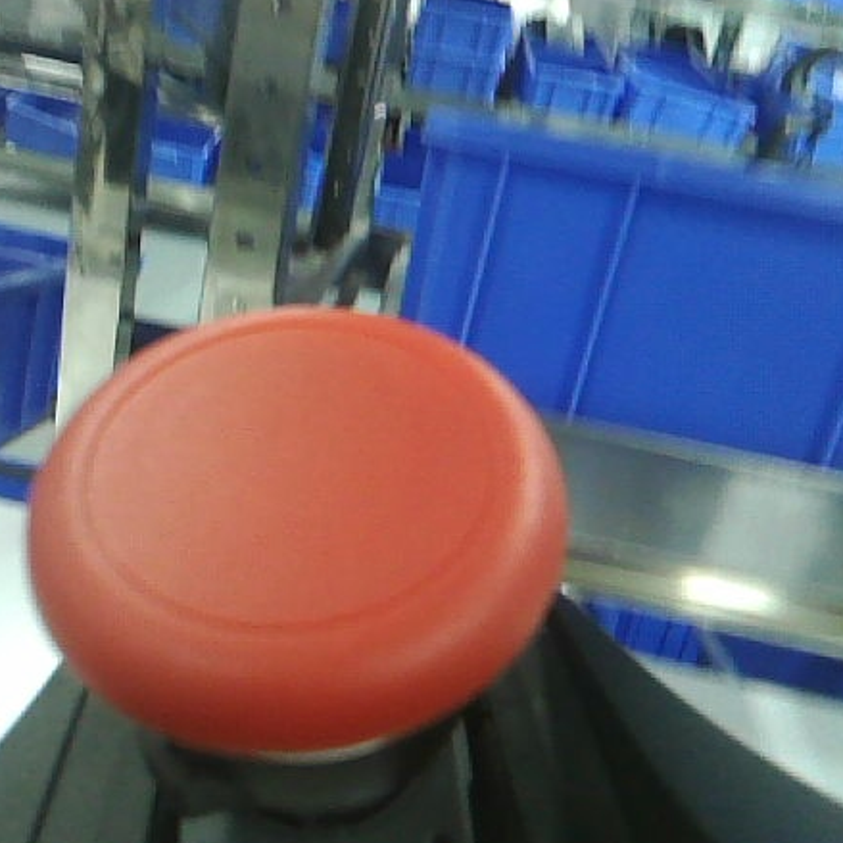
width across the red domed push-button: 4.2 cm
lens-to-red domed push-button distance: 7.6 cm
